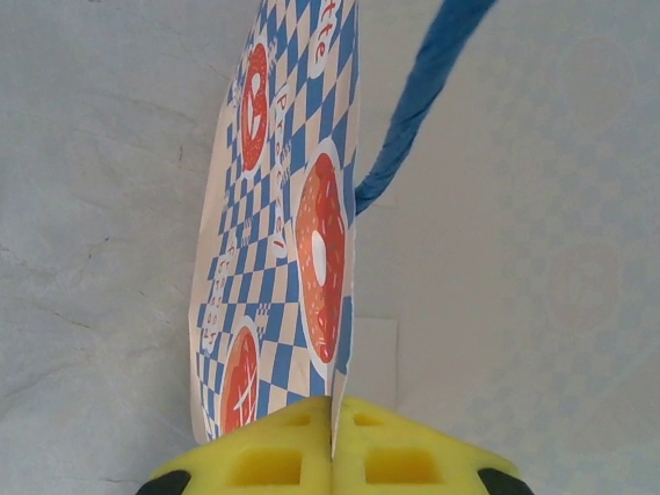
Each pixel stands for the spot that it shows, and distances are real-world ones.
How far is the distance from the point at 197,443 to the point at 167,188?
0.607 ft

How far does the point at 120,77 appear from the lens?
343mm

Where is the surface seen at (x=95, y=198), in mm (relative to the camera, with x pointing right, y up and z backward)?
(-167, 35, -322)

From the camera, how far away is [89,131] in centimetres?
32.9

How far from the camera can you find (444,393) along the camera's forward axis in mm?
355

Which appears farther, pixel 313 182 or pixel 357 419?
pixel 313 182

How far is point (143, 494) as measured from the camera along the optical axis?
5.6cm

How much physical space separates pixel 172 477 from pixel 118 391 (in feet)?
0.921

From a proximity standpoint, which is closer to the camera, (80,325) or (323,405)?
(323,405)

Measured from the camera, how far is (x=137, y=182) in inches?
13.13

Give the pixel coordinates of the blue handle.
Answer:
(428, 86)

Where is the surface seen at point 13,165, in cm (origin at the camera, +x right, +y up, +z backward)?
(-21.7, 5.6, -30.8)

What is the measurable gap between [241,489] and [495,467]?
0.114 feet

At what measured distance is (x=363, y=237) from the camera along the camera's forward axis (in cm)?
38.3

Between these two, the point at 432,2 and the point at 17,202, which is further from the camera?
the point at 432,2

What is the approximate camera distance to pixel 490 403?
0.353 m

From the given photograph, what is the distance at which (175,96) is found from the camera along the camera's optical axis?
1.162 ft

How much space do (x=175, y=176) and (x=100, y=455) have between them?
19.9 centimetres
